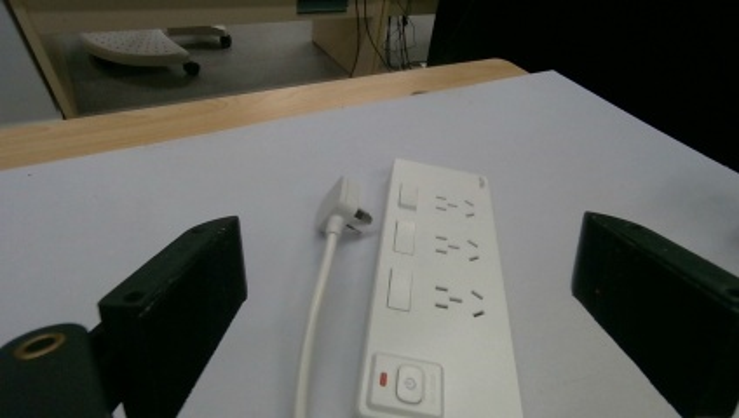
Query: Relative to the camera, is pixel (152, 37) nearer than the white plug at (344, 204)?
Result: No
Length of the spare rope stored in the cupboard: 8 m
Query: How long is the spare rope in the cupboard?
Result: The spare rope in the cupboard is 8 m long.
Query: Could you estimate how far pixel (108, 333) is from the camera?
Result: Approximately 6.1 centimeters
Query: Please verify whether the lens is less than 19 centimeters from pixel (112, 121).
Result: No
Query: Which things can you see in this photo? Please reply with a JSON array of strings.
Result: ["white power strip", "white plug with cord", "black gripper jaws", "table with a white surface", "wheeled chair base", "dark cables"]
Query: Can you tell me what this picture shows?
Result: A white power strip and a white plug with its cord lie on a white surface between two black gripper jaws, with office furniture in the background.
Query: Say the depth of pixel (142, 86).
Result: Approximately 154.4 centimeters
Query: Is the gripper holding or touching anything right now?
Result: No, the gripper's jaws are open and not holding anything.
